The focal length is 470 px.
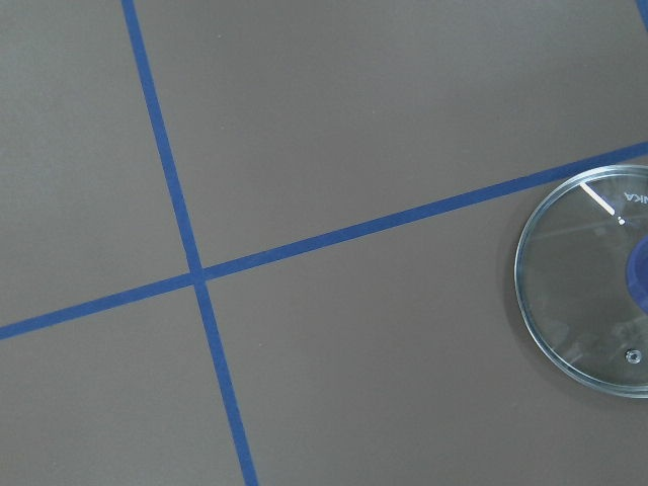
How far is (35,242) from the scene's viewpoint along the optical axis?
38.2 cm

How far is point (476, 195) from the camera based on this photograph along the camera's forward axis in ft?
1.208

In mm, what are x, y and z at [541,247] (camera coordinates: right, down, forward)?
(167, 2, 362)

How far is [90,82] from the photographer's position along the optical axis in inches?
15.40

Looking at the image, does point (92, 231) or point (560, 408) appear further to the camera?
point (92, 231)

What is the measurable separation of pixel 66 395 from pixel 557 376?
1.249 feet

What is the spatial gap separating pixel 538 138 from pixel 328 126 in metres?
0.166

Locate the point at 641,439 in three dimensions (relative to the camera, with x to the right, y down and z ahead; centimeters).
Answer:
(23.6, 14.5, 34.7)

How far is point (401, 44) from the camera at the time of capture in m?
0.381

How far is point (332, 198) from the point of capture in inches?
14.69

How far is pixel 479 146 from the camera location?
37.1 cm

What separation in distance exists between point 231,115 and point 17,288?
0.222 m

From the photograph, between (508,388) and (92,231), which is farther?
(92,231)

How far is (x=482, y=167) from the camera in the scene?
37.0 cm

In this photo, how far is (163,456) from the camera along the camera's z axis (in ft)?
1.191

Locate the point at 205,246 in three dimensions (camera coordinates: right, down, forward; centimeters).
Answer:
(-9.5, 0.1, 37.5)

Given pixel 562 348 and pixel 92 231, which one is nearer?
pixel 562 348

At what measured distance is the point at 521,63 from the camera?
14.78 inches

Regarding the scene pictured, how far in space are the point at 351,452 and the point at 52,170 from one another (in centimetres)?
33.0

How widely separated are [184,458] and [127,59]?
326 millimetres

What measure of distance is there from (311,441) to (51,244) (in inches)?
10.28
